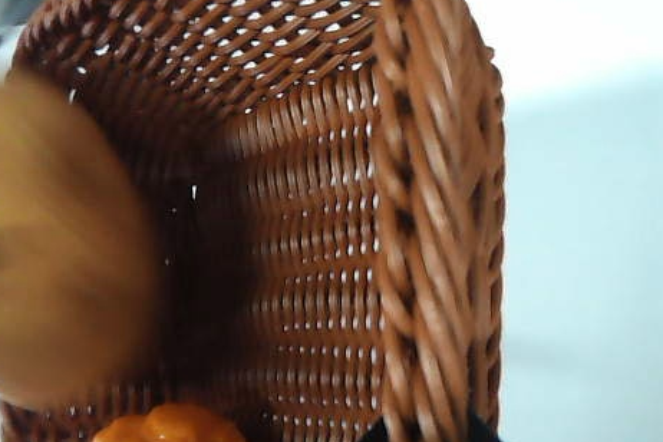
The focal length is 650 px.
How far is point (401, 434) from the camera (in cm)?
10.6
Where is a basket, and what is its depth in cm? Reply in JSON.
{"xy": [297, 106], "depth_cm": 21.8}
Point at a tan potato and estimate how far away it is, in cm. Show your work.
Location: (62, 281)
Edges: (57, 89), (60, 402)
Apparent size = √((60 − 57)² + (402 − 89)²) = 313 px
True size ≈ 9.7 cm
Distance = focal length × true size / apparent size = 650 × 9.7 / 313 = 20.1 cm
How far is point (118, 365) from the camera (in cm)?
21.7
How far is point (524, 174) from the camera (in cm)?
33.9
